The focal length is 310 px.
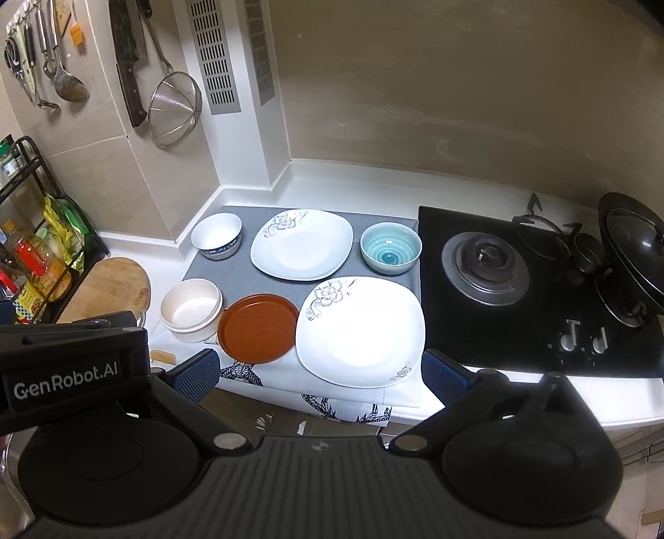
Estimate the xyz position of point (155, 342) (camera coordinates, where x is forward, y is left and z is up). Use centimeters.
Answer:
(52.9, 31.6, -12.5)

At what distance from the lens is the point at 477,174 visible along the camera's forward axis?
72.0cm

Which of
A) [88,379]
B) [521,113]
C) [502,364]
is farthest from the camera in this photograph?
[521,113]

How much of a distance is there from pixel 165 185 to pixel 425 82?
619 millimetres

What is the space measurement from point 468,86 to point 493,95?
0.063 meters

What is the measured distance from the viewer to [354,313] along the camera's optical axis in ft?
1.821

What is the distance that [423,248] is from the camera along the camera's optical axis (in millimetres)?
649

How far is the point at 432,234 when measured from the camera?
0.674 m

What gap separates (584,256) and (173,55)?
3.353 feet

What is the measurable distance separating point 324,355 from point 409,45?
663 mm

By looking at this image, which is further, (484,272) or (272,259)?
(272,259)

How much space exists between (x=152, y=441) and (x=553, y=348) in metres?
0.648

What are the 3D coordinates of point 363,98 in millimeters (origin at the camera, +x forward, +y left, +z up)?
(652, -101, 428)

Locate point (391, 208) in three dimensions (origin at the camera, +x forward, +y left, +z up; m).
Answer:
(0.745, -0.173, 0.170)

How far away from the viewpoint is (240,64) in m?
0.515

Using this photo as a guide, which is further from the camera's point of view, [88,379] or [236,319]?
[236,319]

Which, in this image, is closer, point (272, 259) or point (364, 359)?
point (364, 359)

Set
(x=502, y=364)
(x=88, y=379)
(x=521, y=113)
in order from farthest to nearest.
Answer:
(x=521, y=113)
(x=502, y=364)
(x=88, y=379)

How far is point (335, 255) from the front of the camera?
2.082 feet

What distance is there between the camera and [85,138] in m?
0.454

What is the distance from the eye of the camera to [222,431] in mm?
61

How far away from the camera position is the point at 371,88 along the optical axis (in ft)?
2.068

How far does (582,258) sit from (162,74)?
0.999m
